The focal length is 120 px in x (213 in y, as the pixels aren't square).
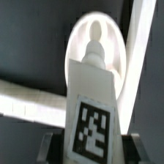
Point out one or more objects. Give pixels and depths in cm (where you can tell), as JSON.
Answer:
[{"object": "leg", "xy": [94, 95]}, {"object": "seat", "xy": [81, 39], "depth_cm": 20.5}]

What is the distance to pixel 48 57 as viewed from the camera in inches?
8.40

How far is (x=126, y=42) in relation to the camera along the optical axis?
216mm

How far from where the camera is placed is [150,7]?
179 mm

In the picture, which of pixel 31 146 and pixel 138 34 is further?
pixel 31 146

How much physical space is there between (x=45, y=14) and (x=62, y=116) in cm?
10.4

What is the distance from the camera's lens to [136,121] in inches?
9.98

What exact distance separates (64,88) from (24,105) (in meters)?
0.072

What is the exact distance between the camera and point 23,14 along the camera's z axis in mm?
196

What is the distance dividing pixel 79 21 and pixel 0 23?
135 millimetres

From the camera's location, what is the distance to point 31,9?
0.196 metres

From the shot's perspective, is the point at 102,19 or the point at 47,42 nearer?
the point at 102,19

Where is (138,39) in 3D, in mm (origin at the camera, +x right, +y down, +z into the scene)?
(90, -37, 188)

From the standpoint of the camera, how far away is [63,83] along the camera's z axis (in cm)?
22.5

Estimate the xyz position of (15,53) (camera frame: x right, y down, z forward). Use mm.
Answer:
(-122, -28, 208)

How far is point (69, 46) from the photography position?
0.626 ft

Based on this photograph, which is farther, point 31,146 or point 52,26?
point 31,146

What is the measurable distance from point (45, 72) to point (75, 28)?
0.077 m
